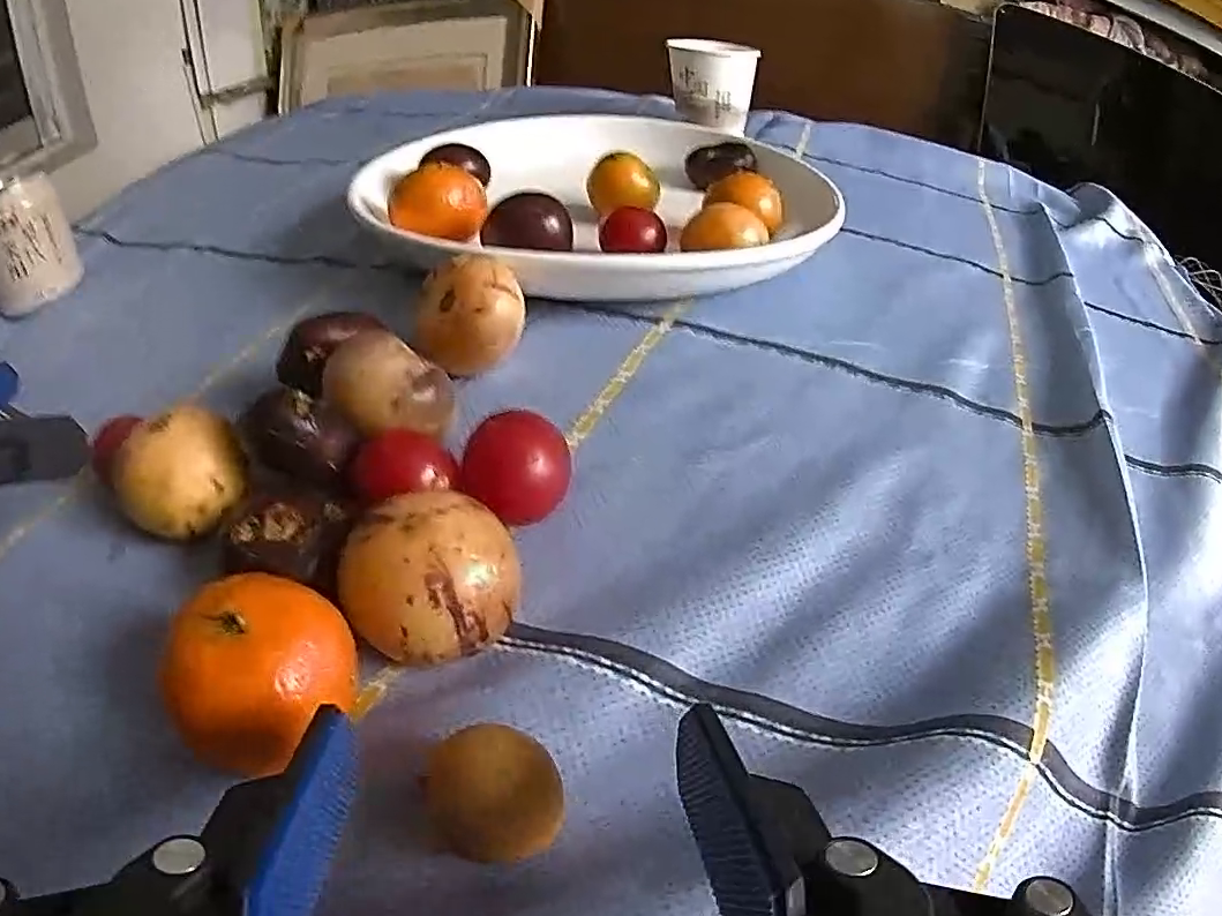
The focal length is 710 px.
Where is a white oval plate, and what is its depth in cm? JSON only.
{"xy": [549, 156], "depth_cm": 41.7}
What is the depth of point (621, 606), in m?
0.183
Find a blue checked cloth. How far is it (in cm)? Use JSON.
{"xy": [947, 489], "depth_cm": 20.7}
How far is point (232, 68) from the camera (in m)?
1.310
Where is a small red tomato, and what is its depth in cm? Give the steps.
Position in the image: (517, 464)
Edges: (475, 431), (561, 499)
Apparent span = sqrt((561 - 475)^2 + (499 - 431)^2) = 110 px
True span ≈ 3.0 cm
Distance = focal length * true span / apparent span = 710 * 3.0 / 110 = 19.4 cm
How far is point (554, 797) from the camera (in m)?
0.130
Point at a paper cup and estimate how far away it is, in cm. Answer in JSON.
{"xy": [710, 73], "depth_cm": 43.3}
